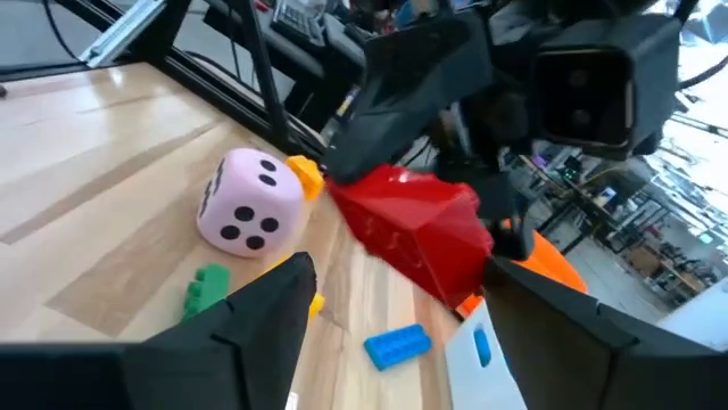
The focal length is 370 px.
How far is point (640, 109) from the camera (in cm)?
14.8
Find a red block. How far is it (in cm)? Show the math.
Location: (407, 211)
Edges: (386, 260), (439, 180)
Span in the image = sqrt((439 - 386)^2 + (260 - 180)^2) = 96 px
Physical span ≈ 3.1 cm
Distance from the camera = focal length * physical span / span in the image = 370 * 3.1 / 96 = 11.9 cm
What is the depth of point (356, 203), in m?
0.125
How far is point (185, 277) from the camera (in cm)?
30.7
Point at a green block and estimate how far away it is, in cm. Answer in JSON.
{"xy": [208, 288], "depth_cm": 27.2}
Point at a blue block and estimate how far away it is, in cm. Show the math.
Location: (403, 343)
Edges: (392, 330), (404, 360)
Span in the image = sqrt((404 - 392)^2 + (360 - 330)^2) = 32 px
Physical span ≈ 3.2 cm
Distance from the camera = focal length * physical span / span in the image = 370 * 3.2 / 32 = 37.0 cm
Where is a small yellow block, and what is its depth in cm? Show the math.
Location: (304, 166)
Edges: (296, 156), (318, 194)
Span in the image = sqrt((318 - 296)^2 + (194 - 156)^2) = 44 px
Physical span ≈ 6.3 cm
Distance from the camera = focal length * physical span / span in the image = 370 * 6.3 / 44 = 53.0 cm
